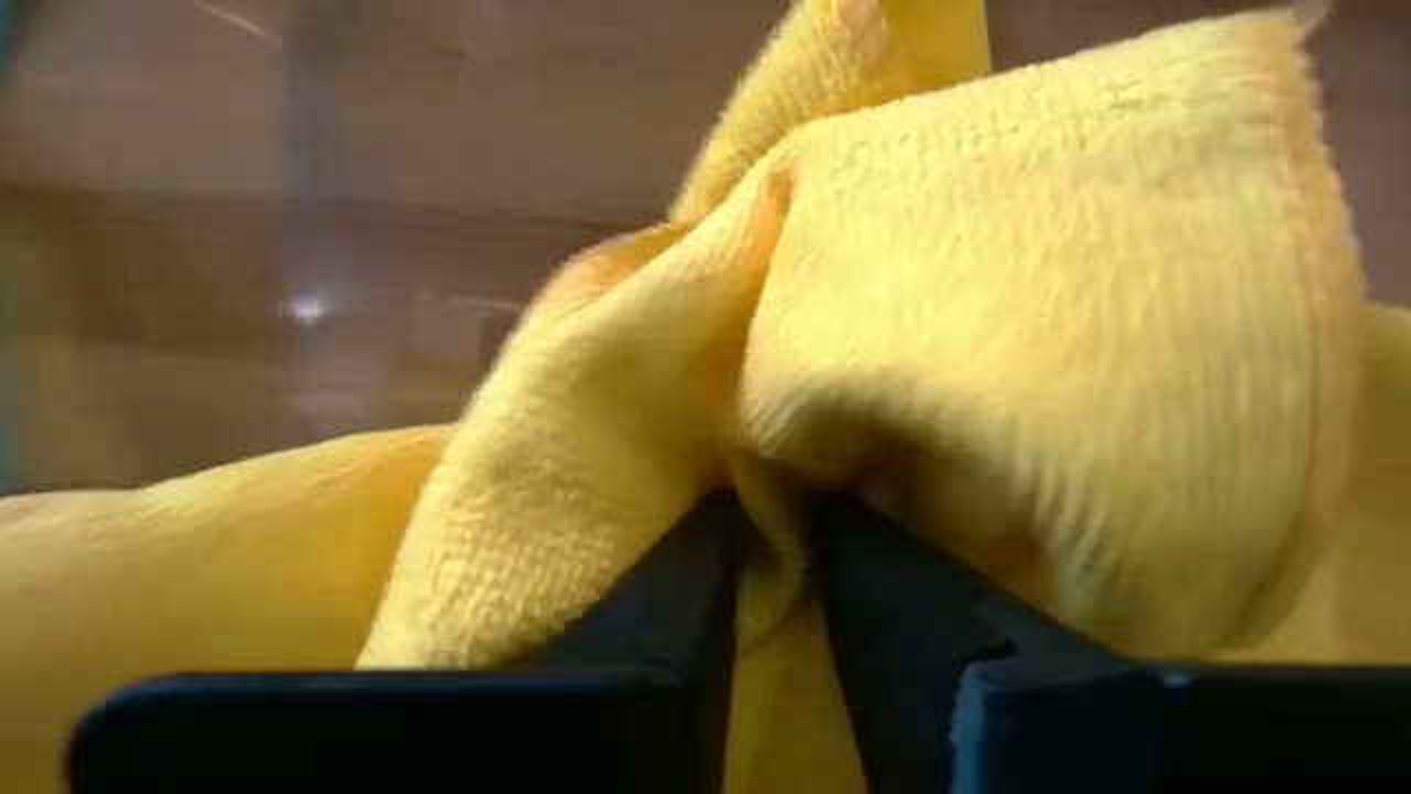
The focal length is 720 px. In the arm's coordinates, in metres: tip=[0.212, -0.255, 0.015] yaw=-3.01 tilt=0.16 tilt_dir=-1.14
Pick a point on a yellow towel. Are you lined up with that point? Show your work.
Yellow towel: pixel (770, 477)
Where the gripper would land: (787, 520)
Offset right in the image ≈ -0.004 m
Offset up in the image ≈ 0.010 m
Image right, in the arm's axes = (cos(yaw), sin(yaw)) = (cos(-3.01), sin(-3.01)) = (-0.991, -0.131)
Image up, in the arm's axes = (-sin(yaw), cos(yaw)) = (0.131, -0.991)
Move = offset right × image right + offset up × image up = -0.004 × (-0.991, -0.131) + 0.010 × (0.131, -0.991) = (0.005, -0.009) m
Goal = tip + move = (0.212, -0.255) + (0.005, -0.009) = (0.217, -0.264) m
Length of the move = √(0.005² + (-0.009)²) = 0.010 m
Lined up (within 0.02 m)? 0.010 < 0.02, so yes
